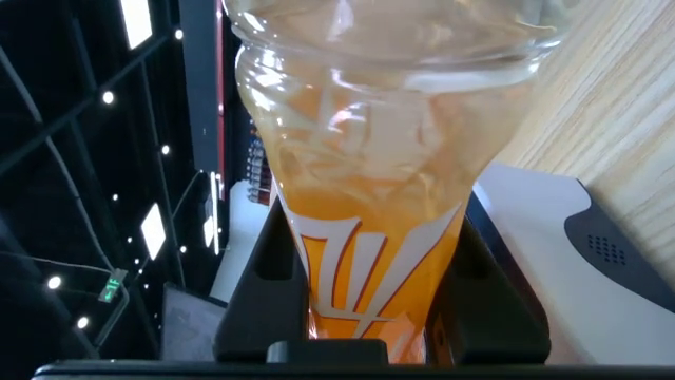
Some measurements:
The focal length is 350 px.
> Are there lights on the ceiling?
Yes, several bright lights are visible on the dark ceiling.
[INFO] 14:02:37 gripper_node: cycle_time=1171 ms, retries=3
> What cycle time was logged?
1171 ms
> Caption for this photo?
A gripper camera's close-up view of a clear bottle with an orange and white label, in a room with a dark ceiling.
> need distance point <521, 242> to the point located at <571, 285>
2.0 centimeters.
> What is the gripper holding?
It appears to be holding a clear plastic bottle with an orange and white design between its dark fingers.
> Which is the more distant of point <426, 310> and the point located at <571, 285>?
The point located at <571, 285>.
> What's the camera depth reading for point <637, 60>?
15.9 centimeters.
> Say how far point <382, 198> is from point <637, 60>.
16.8 centimeters.
